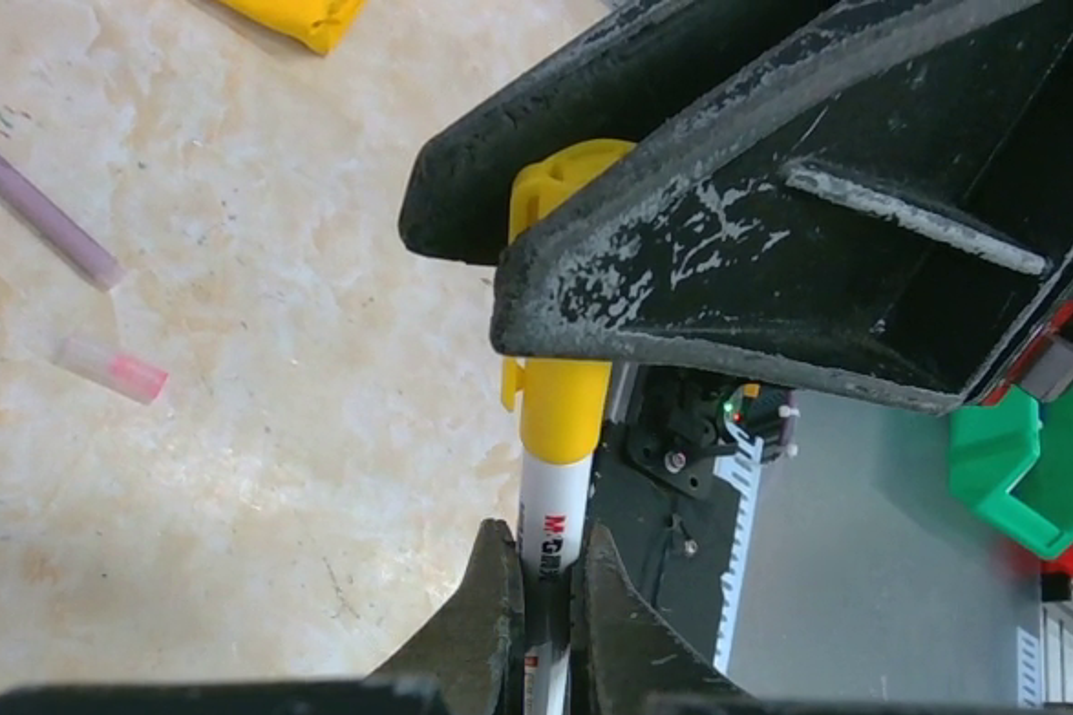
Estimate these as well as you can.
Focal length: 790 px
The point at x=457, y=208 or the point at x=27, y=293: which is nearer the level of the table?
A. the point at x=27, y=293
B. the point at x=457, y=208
A
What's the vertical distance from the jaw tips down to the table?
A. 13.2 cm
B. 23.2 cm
B
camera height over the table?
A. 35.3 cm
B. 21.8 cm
A
